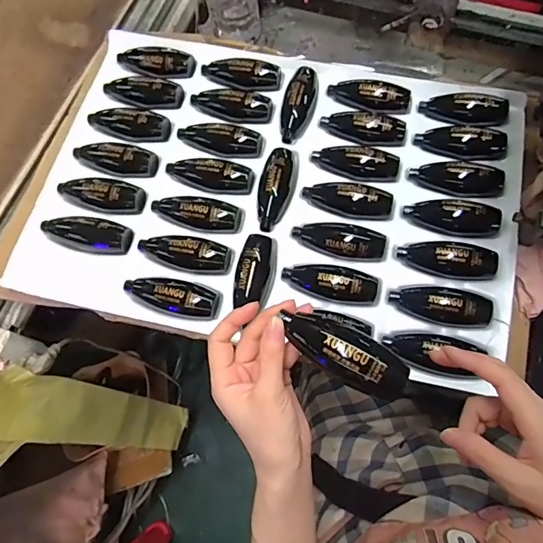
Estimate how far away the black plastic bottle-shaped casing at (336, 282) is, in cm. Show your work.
Edge pixels: (280, 275), (378, 291)
Real size ≈ 10.4 cm
Size in the image = √((378 - 280)² + (291 - 275)²) = 99 px
Focal length ≈ 450 px
Depth = focal length × real size / size in the image = 450 × 10.4 / 99 = 47.3 cm
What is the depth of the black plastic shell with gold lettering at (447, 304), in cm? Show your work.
Edge pixels: (388, 299), (493, 312)
Real size ≈ 10.8 cm
Size in the image = √((493 - 388)² + (312 - 299)²) = 106 px
Depth = focal length × real size / size in the image = 450 × 10.8 / 106 = 45.8 cm
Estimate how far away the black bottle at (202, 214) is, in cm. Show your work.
Edge pixels: (151, 209), (243, 219)
Real size ≈ 10.3 cm
Size in the image = √((243 - 151)² + (219 - 209)²) = 93 px
Depth = focal length × real size / size in the image = 450 × 10.3 / 93 = 49.8 cm
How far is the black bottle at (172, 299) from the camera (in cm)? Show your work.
Edge pixels: (123, 284), (219, 307)
Real size ≈ 10.4 cm
Size in the image = √((219 - 123)² + (307 - 284)²) = 99 px
Depth = focal length × real size / size in the image = 450 × 10.4 / 99 = 47.3 cm
